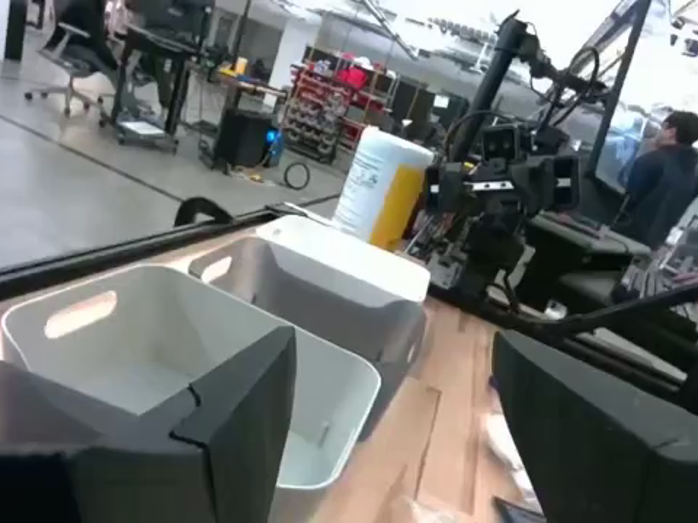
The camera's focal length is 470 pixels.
How far is pixel column 28, row 146 from where the picture was taken, in feet? Just the number. 10.1
how far apart pixel column 112, row 135 and pixel column 55, row 352
Use feet. Just the number. 13.2
What's the spatial distance between pixel column 151, row 44 and pixel column 253, row 147, in feet? Just the number. 3.6
camera distance: pixel column 253, row 147 less than pixel column 92, row 207? Reply YES or NO. NO.
